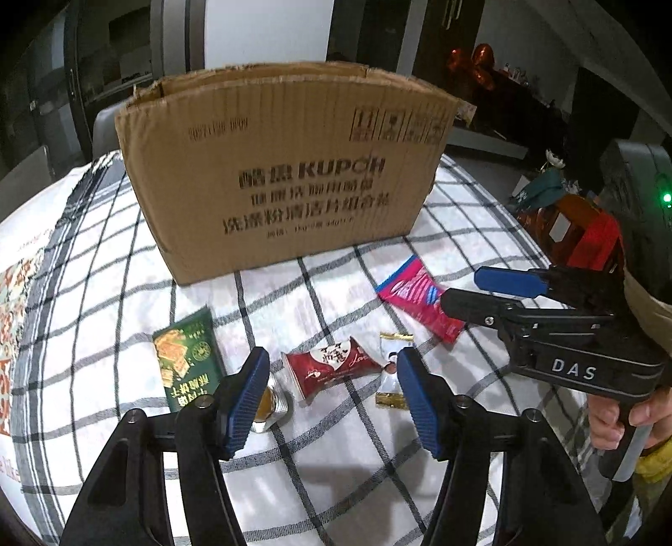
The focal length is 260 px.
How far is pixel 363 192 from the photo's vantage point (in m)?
0.19

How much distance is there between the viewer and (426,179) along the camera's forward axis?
20.1 cm

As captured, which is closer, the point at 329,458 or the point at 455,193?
the point at 329,458

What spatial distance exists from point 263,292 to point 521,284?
0.650 feet

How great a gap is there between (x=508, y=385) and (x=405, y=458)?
0.373 ft

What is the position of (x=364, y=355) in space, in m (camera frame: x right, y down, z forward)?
(0.021, 0.046, 0.165)

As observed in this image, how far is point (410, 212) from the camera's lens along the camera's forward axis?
232mm

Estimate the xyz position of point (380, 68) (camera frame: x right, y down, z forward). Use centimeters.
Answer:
(52.8, -239.4, 205.8)

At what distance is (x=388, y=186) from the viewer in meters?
0.19

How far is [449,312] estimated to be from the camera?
147 millimetres

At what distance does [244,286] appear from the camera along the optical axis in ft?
0.67

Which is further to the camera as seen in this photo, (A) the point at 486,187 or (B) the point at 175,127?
(A) the point at 486,187

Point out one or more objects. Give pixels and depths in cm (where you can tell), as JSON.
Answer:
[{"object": "dark red candy", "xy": [331, 365], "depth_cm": 15.7}, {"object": "small white-and-gold candy", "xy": [392, 370]}, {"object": "open cardboard box", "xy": [290, 167], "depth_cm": 14.8}, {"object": "green cracker packet", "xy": [187, 357], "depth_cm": 15.1}, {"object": "pink-red packet", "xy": [417, 303], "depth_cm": 19.4}, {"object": "round golden candy", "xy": [269, 405], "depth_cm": 14.5}]

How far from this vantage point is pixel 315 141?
139 millimetres

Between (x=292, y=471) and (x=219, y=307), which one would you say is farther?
(x=219, y=307)

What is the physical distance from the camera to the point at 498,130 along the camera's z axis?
2161 millimetres

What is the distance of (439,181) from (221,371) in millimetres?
382

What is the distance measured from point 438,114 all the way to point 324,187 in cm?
10.4
